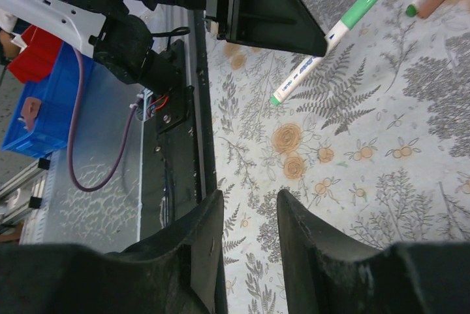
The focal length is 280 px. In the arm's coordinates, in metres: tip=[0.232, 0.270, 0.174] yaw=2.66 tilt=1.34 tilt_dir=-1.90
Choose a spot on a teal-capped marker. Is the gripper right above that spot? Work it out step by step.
Teal-capped marker: at (299, 74)
Spot straight below the gripper: (343, 236)
Offset right in the image ≈ 0.006 m (as if seen from straight overhead; perspective puts the point's pixel left of the landing spot)
Offset up in the image ≈ 0.132 m
Image right, in the arm's axes = (cos(yaw), sin(yaw)) = (cos(2.66), sin(2.66)) = (-0.886, 0.463)
Image up, in the arm's axes = (-sin(yaw), cos(yaw)) = (-0.463, -0.886)
Move = offset right × image right + offset up × image up = 0.006 × (-0.886, 0.463) + 0.132 × (-0.463, -0.886) = (-0.066, -0.114) m
New position = tip + move = (0.232, 0.270) + (-0.066, -0.114) = (0.166, 0.156) m
Length of the move = √((-0.066)² + (-0.114)²) = 0.132 m
Lined up (within 0.02 m)? 0.132 ≥ 0.02, so no
